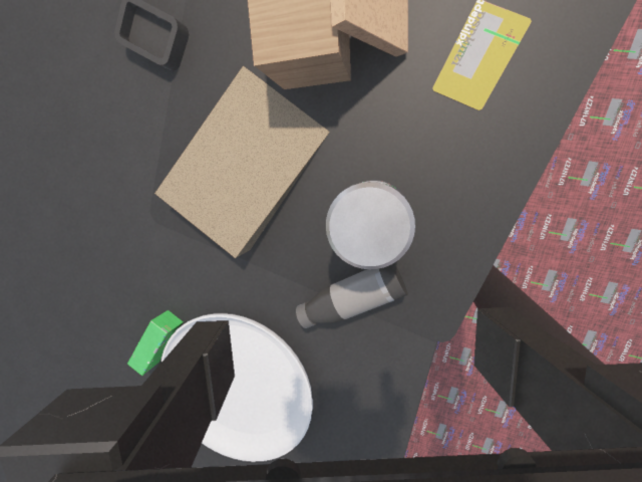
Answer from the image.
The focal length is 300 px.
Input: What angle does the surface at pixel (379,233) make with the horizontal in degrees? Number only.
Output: 0
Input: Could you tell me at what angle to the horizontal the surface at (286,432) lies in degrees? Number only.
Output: 26
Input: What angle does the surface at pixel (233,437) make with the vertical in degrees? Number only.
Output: 65
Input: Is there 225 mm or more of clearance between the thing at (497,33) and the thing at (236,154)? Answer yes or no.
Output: No.
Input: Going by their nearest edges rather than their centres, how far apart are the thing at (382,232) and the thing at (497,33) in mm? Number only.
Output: 102
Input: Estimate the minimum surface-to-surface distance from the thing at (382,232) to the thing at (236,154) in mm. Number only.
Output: 62
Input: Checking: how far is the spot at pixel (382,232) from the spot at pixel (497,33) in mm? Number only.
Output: 231
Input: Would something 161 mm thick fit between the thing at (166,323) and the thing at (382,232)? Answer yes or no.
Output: Yes.
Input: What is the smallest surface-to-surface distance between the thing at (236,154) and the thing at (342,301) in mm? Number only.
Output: 96
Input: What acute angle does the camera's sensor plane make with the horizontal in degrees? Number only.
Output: 18
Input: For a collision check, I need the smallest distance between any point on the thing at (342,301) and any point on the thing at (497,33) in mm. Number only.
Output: 178
